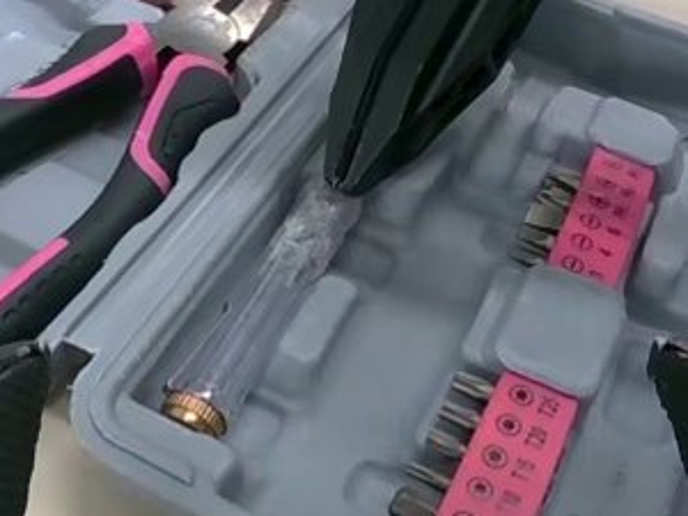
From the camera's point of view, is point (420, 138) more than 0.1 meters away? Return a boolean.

True

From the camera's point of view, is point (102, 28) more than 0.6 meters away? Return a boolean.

False

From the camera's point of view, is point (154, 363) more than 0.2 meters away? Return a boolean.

False

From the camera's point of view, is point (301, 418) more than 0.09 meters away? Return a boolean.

True

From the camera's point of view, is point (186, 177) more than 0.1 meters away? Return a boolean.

True

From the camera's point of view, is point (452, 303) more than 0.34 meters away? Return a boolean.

False

